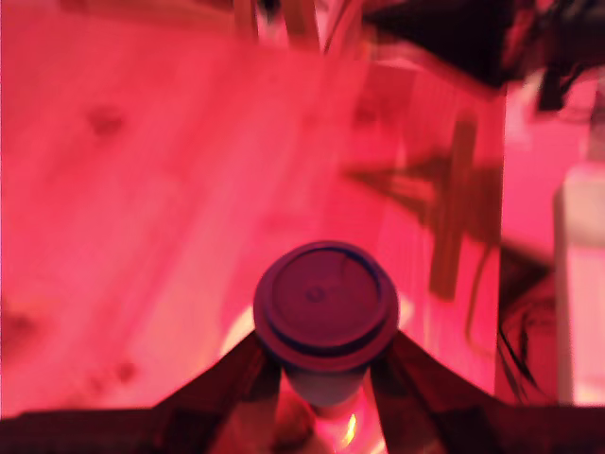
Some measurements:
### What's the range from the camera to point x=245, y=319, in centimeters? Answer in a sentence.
The depth is 28.1 centimeters.

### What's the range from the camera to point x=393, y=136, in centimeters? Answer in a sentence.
The depth is 36.8 centimeters.

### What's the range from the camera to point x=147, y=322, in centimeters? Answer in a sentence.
The depth is 27.8 centimeters.

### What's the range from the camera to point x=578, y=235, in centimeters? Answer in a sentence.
The depth is 31.5 centimeters.

